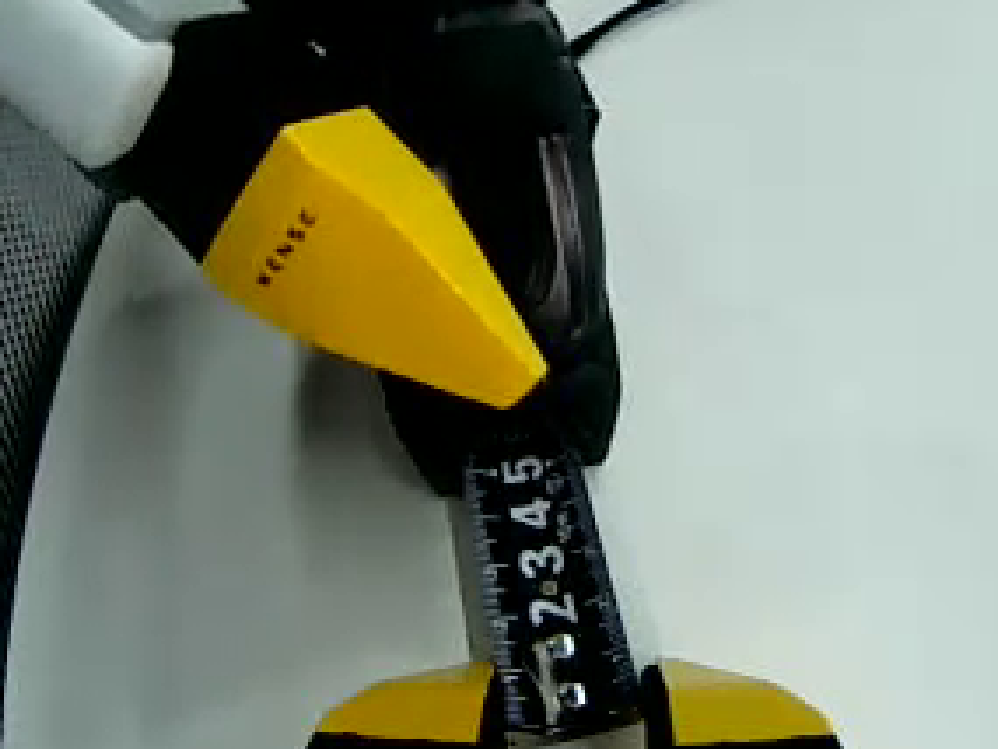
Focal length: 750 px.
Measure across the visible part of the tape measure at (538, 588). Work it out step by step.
Real size ≈ 2.2 cm
Edge pixels: (480, 600), (607, 574)
Size in pixels = sqrt((607 - 480)^2 + (600 - 574)^2) = 130 px
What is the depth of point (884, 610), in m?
0.13
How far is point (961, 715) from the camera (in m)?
0.11
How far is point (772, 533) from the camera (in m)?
0.14
